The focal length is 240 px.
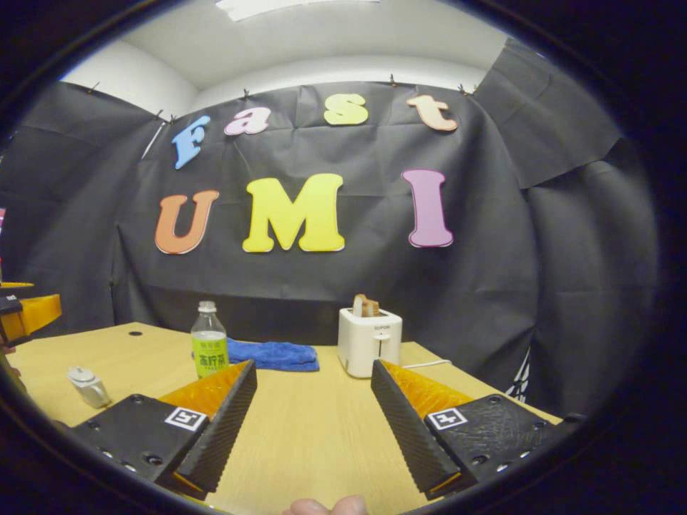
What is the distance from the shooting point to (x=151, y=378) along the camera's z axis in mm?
304

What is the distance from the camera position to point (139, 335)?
1.768ft

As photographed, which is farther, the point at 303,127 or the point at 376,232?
the point at 303,127

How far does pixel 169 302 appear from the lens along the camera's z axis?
2.292 feet

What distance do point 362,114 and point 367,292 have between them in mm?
881

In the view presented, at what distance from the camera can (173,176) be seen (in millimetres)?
811

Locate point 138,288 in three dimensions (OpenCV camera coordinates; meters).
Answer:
(-0.901, 0.153, 0.704)

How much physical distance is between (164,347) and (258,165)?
0.840 m

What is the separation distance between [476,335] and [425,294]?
0.866ft

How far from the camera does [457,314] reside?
0.675 metres

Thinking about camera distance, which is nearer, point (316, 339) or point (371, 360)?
point (371, 360)

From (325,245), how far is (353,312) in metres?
0.262

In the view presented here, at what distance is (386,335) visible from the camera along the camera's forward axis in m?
0.462

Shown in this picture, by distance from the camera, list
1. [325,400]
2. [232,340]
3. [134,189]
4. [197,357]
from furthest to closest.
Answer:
[134,189] → [232,340] → [325,400] → [197,357]

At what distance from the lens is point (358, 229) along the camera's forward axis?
73.8 centimetres

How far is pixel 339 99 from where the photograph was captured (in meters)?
0.888

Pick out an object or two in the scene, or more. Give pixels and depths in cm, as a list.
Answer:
- bench (300,422): 28.2 cm

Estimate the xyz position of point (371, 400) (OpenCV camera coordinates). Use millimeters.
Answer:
(66, 316, 365)
